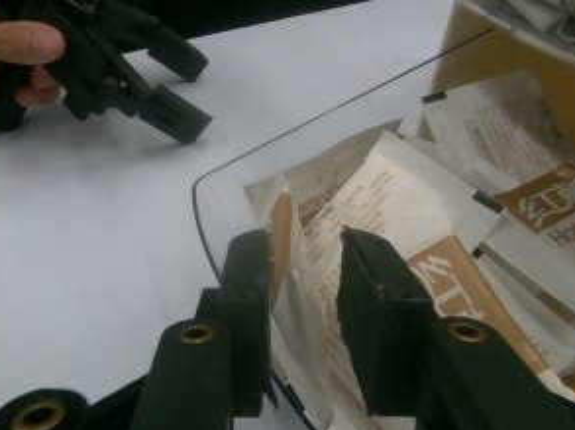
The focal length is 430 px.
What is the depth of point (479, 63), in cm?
17.3
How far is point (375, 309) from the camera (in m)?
0.077
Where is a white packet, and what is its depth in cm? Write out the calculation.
Location: (491, 120)
Endpoints: (439, 154), (549, 110)
Span in pixels = sqrt((549 - 439)**2 + (154 - 110)**2) = 118 px
True span ~ 4.7 cm
Distance = focal length * true span / span in pixels = 430 * 4.7 / 118 = 17.1 cm
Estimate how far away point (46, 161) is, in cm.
26.2
